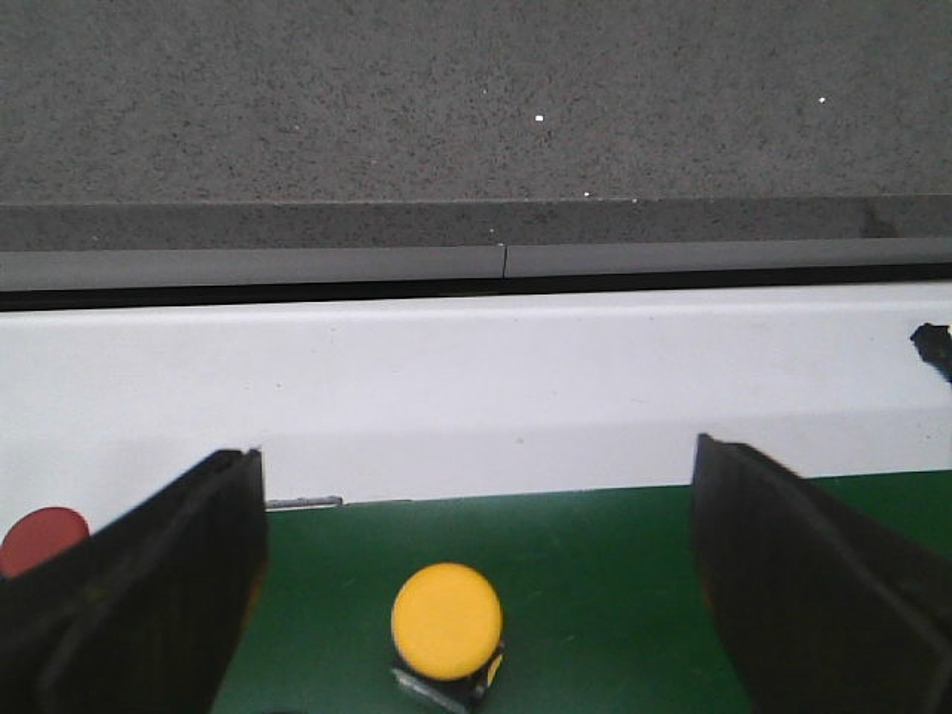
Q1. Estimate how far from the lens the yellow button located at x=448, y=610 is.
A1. Roughly 10.3 inches from the viewpoint.

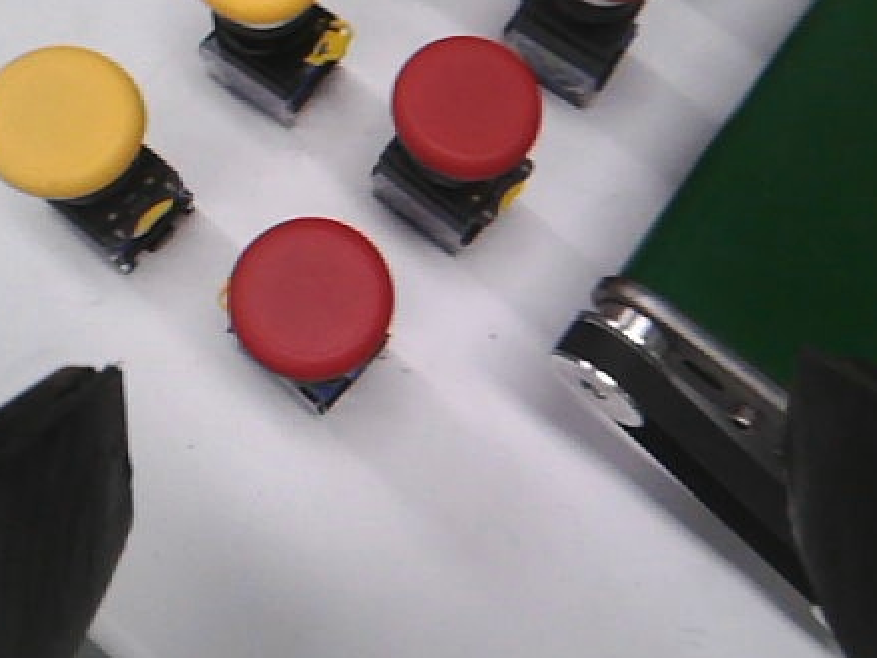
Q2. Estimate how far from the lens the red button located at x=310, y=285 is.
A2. Roughly 8.9 inches from the viewpoint.

